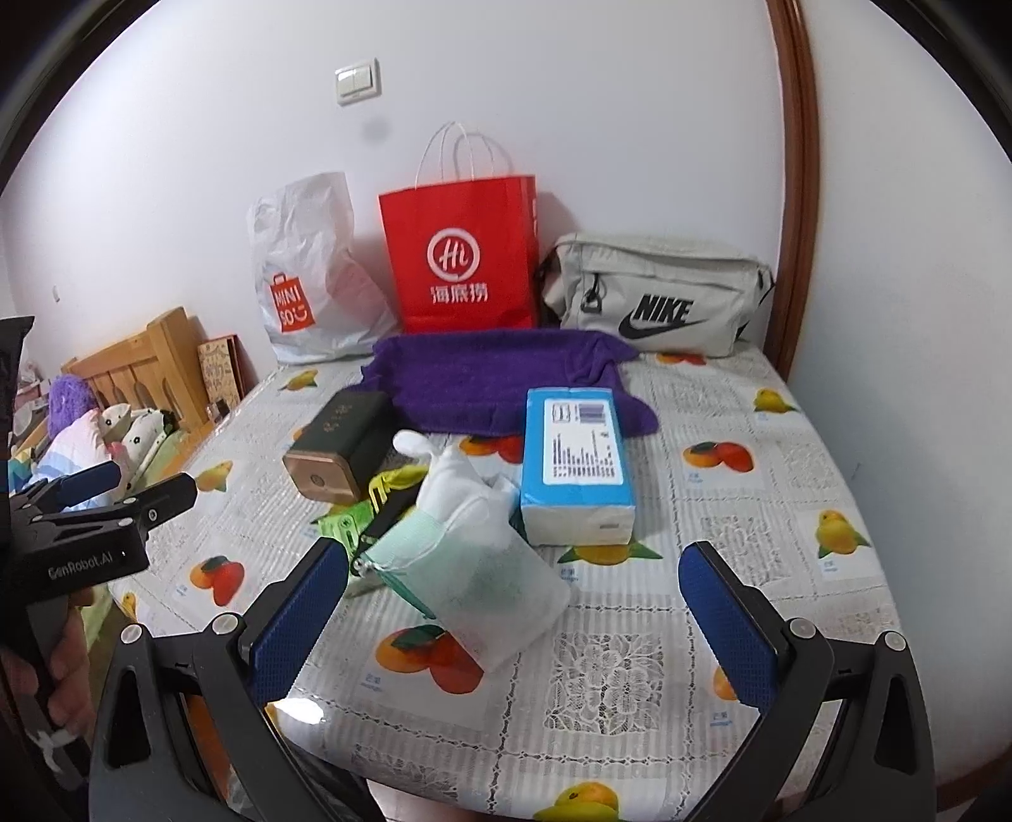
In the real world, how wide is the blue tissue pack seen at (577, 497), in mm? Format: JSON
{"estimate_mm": 87}
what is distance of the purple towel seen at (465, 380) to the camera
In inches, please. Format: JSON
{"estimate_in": 21.2}
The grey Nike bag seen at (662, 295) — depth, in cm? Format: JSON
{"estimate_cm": 53.0}
